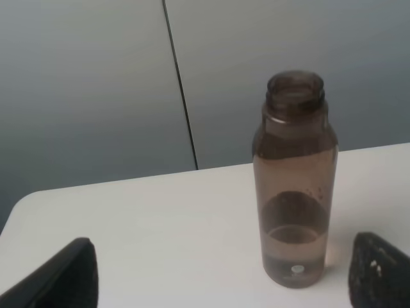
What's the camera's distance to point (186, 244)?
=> About 42.8 centimetres.
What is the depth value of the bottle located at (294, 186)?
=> About 29.4 centimetres.
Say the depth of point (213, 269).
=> About 39.9 centimetres.
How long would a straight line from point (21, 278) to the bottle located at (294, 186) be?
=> About 31.2 centimetres.
